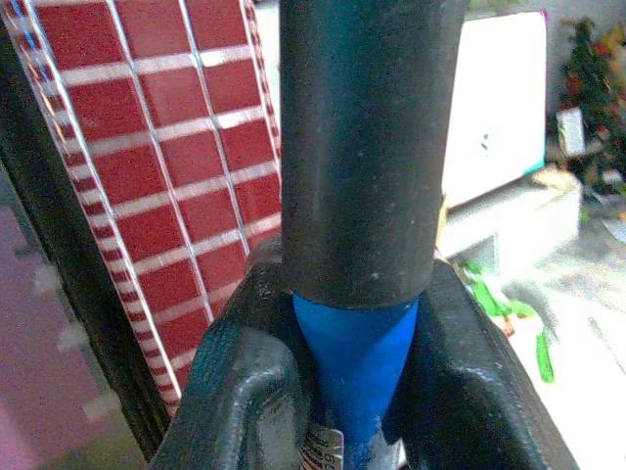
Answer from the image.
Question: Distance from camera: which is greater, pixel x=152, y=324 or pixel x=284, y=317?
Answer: pixel x=152, y=324

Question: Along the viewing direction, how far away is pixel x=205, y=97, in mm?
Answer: 330 mm

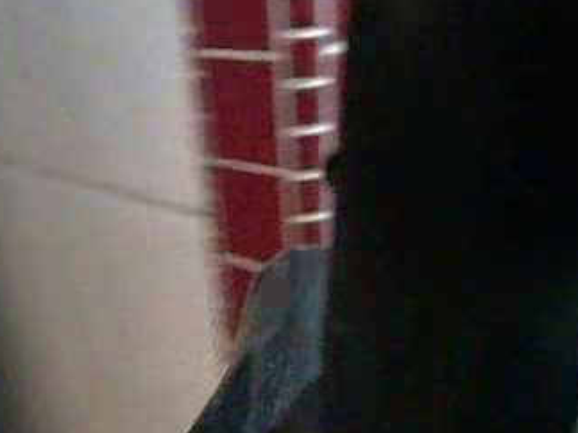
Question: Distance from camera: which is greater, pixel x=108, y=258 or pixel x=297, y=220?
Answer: pixel x=108, y=258

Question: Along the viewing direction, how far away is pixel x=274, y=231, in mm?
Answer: 360 mm

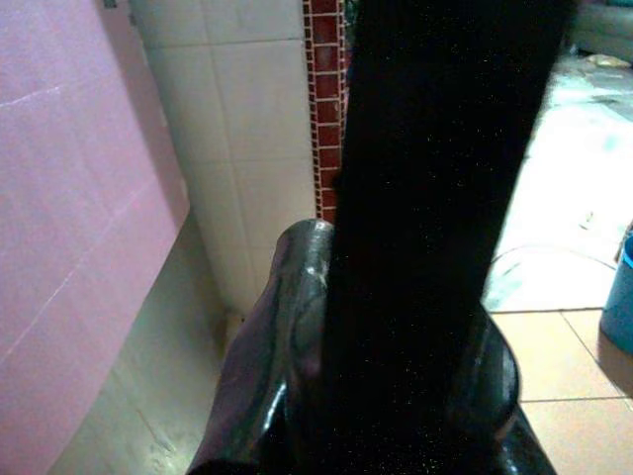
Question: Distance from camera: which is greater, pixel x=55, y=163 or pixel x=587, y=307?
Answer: pixel x=587, y=307

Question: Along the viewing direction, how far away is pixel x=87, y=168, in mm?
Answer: 484 mm

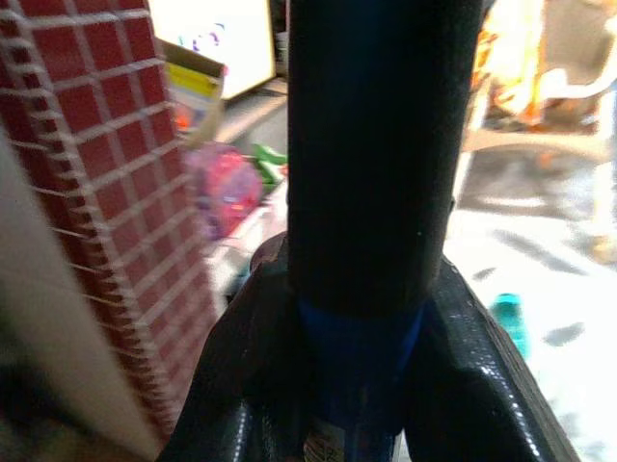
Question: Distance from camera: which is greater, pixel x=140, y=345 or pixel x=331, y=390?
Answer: pixel x=140, y=345

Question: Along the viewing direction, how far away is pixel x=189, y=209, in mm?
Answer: 590 mm

